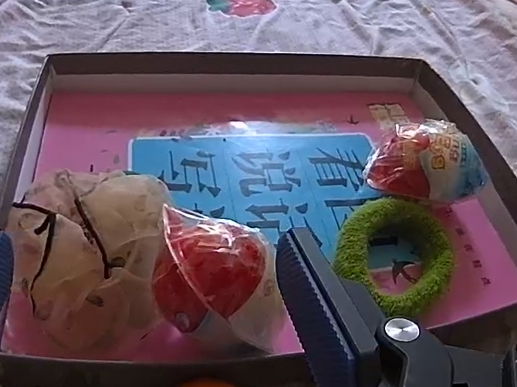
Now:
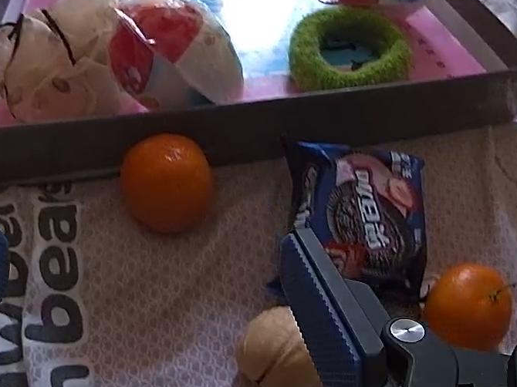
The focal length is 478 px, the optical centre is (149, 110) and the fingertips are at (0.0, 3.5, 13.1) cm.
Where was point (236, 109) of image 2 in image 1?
[281, 359]
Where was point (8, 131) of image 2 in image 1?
[39, 360]
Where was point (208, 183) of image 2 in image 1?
out of view
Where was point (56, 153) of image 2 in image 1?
[86, 373]
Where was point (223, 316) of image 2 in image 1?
out of view
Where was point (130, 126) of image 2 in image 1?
[170, 369]
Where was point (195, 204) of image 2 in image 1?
out of view
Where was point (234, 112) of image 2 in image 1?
[279, 360]
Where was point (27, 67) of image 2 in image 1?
[59, 280]
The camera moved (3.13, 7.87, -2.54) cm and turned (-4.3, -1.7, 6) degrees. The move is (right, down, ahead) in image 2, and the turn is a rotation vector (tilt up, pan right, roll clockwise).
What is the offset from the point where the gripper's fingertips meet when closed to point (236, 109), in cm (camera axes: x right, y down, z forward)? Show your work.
In image 1: (281, 359)
Lens distortion: too large to triangulate
Estimated depth ~ 19.2 cm
Right of the camera = (x - centre x) * depth / focal length = (236 - 149) * 19.2 / 478 = 3.5 cm
Down from the camera = (y - centre y) * depth / focal length = (109 - 110) * 19.2 / 478 = 0.0 cm
From the fingertips = (right, down, depth) - fingertips = (3.5, 0.0, 19.2) - (0.0, 3.5, 13.1) = (3.5, -3.5, 6.1) cm
If I closed now, would that point be between the fingertips? no
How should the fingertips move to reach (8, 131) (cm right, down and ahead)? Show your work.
In image 1: (39, 360)
Lens distortion: too large to triangulate
Estimated depth ~ 19.3 cm
Right of the camera ~ -5.9 cm
Down from the camera ~ 0.9 cm
From the fingertips = (right, down, depth) - fingertips = (-5.9, 0.9, 19.3) - (0.0, 3.5, 13.1) = (-5.9, -2.6, 6.2) cm
If I closed now, would that point be between the fingertips? no
